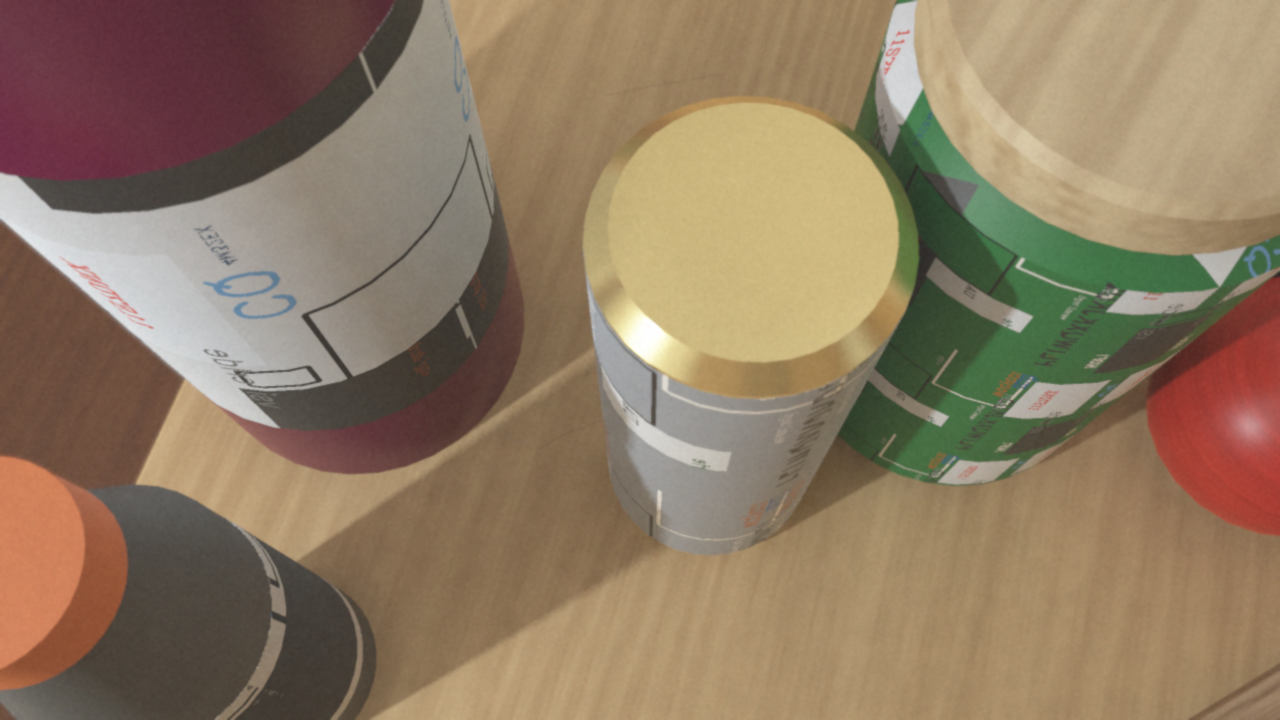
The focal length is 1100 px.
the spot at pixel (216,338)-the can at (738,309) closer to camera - The can at (738,309)
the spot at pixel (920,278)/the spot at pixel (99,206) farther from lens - The spot at pixel (920,278)
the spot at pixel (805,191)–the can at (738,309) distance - 0.023 m
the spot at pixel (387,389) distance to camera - 0.245 m
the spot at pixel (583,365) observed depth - 0.305 m
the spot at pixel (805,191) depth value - 0.172 m
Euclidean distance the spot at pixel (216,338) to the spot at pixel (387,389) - 0.048 m
